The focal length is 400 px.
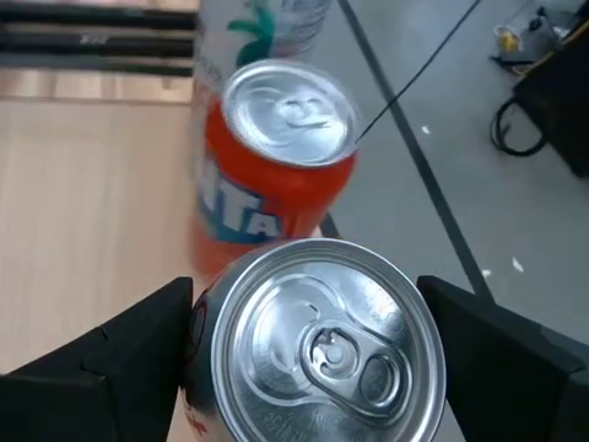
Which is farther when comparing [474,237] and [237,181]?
[474,237]

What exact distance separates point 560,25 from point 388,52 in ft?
3.846

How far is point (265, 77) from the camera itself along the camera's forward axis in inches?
6.48

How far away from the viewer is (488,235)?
63.49 inches

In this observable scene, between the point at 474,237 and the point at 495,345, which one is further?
the point at 474,237

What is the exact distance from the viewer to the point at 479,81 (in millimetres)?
2155

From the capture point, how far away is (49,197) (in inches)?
9.56

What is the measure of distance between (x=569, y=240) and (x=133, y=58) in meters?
1.859

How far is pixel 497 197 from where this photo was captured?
5.696 ft

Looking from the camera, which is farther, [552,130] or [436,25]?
[436,25]

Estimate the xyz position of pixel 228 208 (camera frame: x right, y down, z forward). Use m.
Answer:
(-0.028, -0.005, 0.166)

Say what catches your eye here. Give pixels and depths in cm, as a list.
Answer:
- orange can [276,172]: 15.0 cm
- silver-topped can [312,344]: 8.6 cm

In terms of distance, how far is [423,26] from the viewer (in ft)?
7.580

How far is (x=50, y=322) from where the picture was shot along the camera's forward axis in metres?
0.209

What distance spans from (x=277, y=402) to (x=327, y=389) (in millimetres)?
11

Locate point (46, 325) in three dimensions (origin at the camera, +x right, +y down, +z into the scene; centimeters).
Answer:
(-13.5, 5.7, 20.8)

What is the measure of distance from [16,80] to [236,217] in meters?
0.441

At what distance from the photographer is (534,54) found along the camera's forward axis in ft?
7.920
